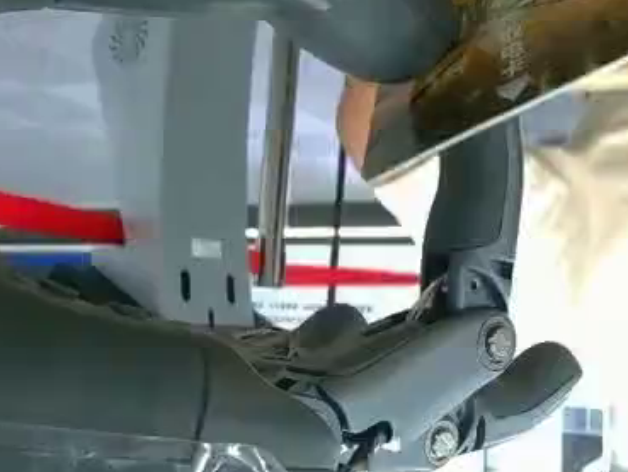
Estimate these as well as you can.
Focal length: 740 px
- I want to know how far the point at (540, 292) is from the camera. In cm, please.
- About 74.0 cm.
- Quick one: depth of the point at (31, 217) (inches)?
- Somewhere near 43.6 in.
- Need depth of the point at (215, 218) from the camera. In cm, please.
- Roughly 126.5 cm from the viewpoint.
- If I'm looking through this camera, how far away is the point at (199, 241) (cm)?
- Approximately 123.7 cm.
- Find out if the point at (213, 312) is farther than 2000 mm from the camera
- No.
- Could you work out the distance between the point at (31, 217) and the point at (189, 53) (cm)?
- I'd say 36.5 cm.
